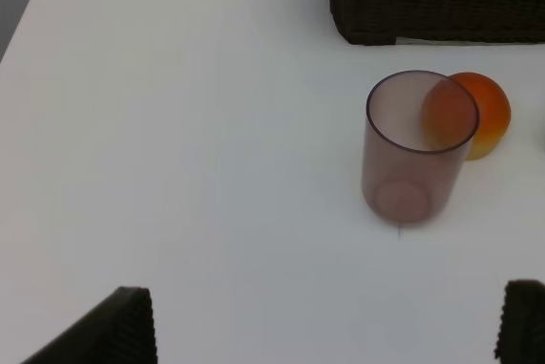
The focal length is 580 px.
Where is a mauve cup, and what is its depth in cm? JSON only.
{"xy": [423, 117], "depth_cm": 40.6}
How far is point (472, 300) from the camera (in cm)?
39.4
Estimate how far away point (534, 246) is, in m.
0.417
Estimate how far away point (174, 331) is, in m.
0.386
